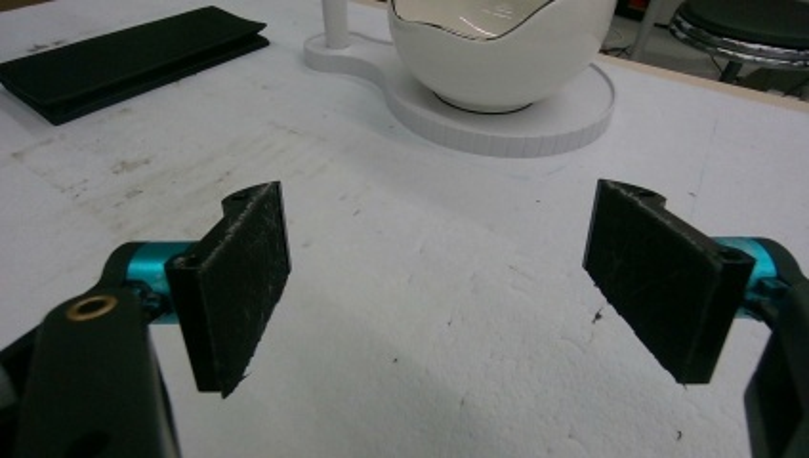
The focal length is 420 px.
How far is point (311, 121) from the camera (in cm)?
28.8
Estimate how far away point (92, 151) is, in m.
0.262
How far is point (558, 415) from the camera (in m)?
0.143
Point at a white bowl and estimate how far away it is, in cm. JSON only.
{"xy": [500, 48], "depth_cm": 21.3}
